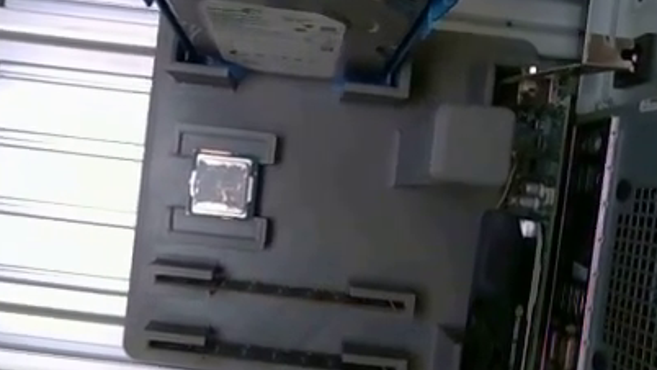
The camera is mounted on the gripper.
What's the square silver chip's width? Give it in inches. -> The estimated width of the square silver chip is 1.4 in.
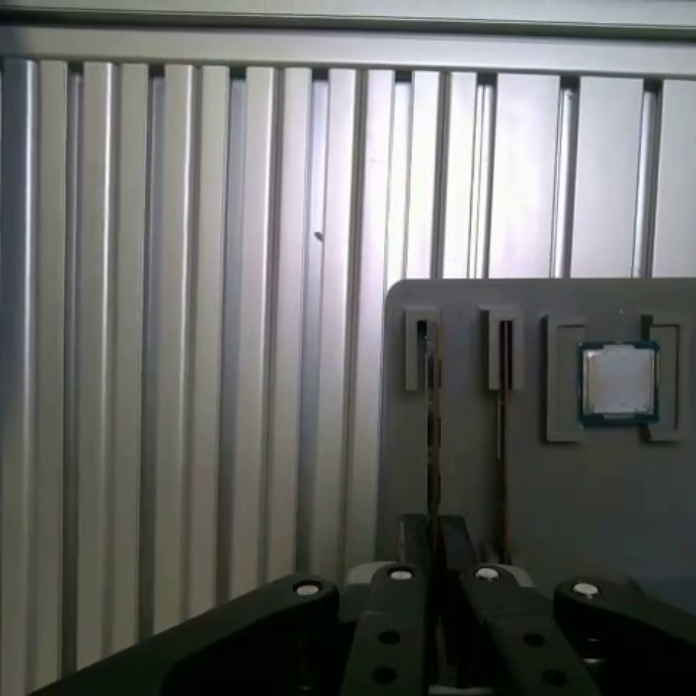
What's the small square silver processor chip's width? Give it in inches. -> The estimated width of the small square silver processor chip is 1.3 in.
